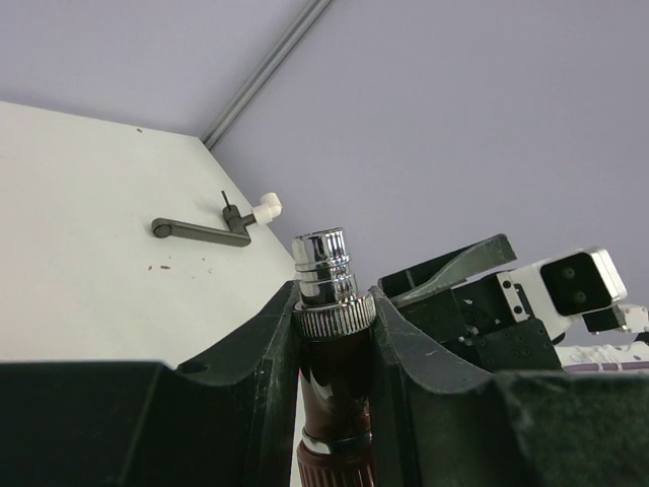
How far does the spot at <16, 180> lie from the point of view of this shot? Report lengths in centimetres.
about 47.1 centimetres

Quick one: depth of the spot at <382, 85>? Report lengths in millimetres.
about 796 millimetres

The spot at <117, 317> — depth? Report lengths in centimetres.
about 44.7 centimetres

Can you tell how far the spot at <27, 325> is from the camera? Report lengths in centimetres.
about 37.2 centimetres

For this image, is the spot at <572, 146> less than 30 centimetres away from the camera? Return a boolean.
false

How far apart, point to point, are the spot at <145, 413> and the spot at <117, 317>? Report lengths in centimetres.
about 47.6 centimetres

